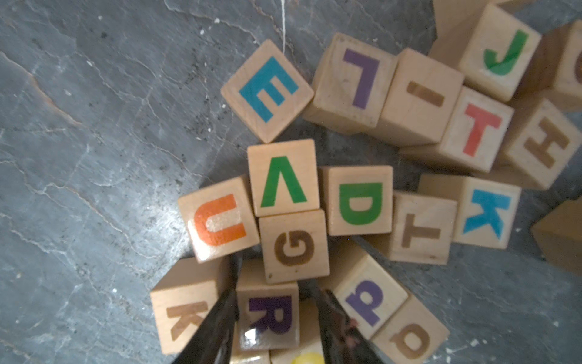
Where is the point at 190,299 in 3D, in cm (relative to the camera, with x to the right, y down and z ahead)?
(-4.1, 5.0, 9.3)

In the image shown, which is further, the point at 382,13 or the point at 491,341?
the point at 491,341

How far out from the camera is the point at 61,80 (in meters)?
0.108

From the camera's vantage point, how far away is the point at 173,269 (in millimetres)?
108

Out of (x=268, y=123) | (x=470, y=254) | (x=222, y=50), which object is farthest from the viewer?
(x=470, y=254)

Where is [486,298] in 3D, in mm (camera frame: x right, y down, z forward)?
(136, 71, 135)

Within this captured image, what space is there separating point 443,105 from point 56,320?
0.767 ft

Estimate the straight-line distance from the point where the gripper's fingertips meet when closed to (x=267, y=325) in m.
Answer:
0.014

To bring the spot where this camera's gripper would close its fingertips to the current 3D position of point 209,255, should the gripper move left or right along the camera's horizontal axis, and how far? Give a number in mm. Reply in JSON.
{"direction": "left", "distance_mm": 33}

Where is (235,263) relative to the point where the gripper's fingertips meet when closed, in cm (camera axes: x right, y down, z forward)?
(-2.8, -0.5, 2.7)

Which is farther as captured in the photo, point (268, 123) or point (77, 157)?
point (77, 157)

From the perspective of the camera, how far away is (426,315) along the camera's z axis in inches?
3.95

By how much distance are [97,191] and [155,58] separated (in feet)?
0.249

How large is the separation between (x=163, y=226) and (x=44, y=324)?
0.297 ft

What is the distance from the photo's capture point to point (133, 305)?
122 millimetres

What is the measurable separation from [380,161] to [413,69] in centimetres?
4.8

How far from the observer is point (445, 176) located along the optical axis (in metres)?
0.107

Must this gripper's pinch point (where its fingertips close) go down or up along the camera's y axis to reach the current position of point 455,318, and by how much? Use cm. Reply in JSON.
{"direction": "down", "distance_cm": 3.3}

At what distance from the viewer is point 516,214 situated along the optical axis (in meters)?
0.130

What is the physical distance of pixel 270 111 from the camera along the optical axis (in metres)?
0.087

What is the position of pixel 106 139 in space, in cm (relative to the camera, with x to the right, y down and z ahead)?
(-9.6, -2.2, 11.2)

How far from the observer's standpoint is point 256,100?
8.6 cm

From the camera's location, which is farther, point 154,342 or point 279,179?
point 154,342

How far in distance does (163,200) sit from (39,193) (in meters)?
0.067

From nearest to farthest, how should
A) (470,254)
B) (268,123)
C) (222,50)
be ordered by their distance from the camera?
1. (268,123)
2. (222,50)
3. (470,254)

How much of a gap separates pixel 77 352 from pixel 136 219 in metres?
0.087

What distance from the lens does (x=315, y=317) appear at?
11.1 centimetres
